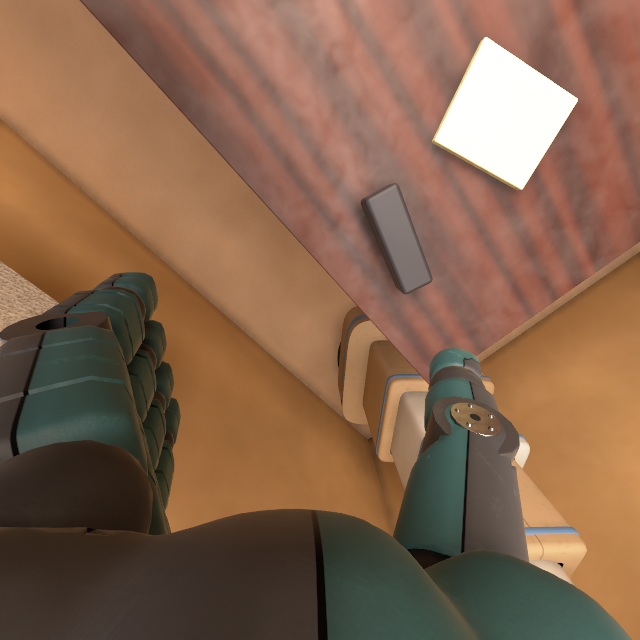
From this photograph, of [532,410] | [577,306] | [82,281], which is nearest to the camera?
[82,281]

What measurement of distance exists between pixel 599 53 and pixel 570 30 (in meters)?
0.04

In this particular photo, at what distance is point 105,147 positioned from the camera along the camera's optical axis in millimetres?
934

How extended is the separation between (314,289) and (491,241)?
2.747 feet

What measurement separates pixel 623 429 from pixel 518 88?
1.05 m

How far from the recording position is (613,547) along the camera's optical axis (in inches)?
26.72

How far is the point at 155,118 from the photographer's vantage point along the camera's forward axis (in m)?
0.91

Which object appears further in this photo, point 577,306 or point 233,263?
point 577,306

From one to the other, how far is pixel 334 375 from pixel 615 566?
99.1 centimetres

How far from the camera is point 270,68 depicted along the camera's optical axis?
0.934 feet

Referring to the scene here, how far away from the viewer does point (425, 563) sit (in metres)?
0.07

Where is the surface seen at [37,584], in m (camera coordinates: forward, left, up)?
(0.026, 0.028, -0.026)

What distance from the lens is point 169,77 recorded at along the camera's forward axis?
283 millimetres

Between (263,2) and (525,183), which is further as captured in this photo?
(525,183)

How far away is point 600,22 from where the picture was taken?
284mm

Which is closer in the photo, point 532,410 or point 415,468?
point 415,468

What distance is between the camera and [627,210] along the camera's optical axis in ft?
1.17

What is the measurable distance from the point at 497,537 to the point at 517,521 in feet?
0.04

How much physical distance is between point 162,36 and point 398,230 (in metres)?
0.31

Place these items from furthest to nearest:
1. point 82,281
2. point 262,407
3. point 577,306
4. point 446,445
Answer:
point 577,306
point 262,407
point 82,281
point 446,445

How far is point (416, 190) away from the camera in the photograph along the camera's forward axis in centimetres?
33.6

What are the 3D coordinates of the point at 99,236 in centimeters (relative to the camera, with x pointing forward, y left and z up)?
(88.1, 72.1, 27.3)

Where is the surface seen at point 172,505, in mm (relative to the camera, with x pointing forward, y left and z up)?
(521, 285, -358)
